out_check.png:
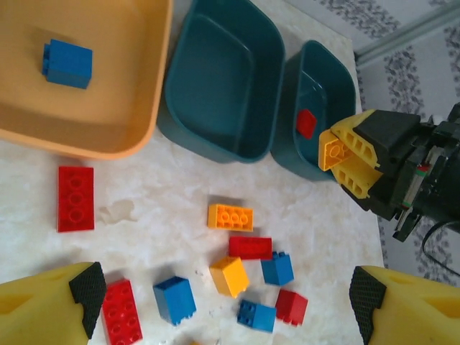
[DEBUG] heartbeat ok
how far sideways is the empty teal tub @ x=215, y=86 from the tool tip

Just about 1.8 cm to the left.

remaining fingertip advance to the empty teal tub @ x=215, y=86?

37.6 cm along the approach axis.

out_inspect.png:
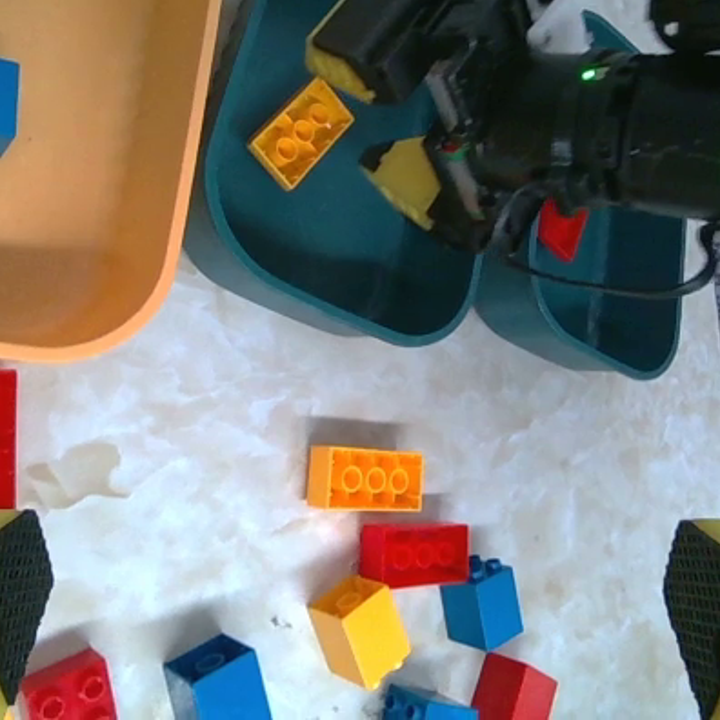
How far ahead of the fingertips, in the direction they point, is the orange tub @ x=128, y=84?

Approx. 28.7 cm.

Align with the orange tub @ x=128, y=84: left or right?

Going by the photo, left.

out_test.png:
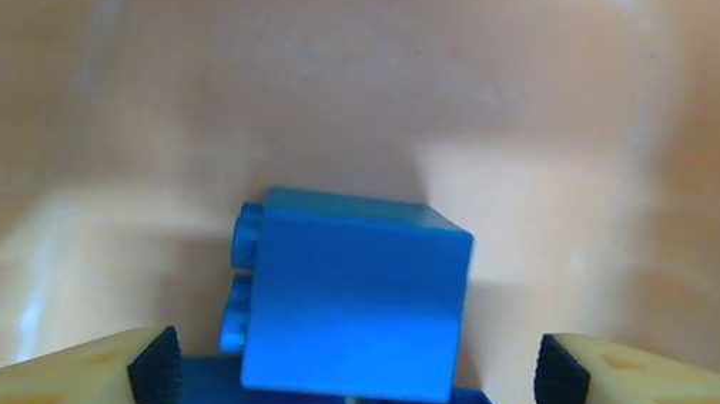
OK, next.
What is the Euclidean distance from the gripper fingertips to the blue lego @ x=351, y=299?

Estimated at 1.0 cm.

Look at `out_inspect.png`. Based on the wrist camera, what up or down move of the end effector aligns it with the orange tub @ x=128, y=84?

Go 0.9 cm up.

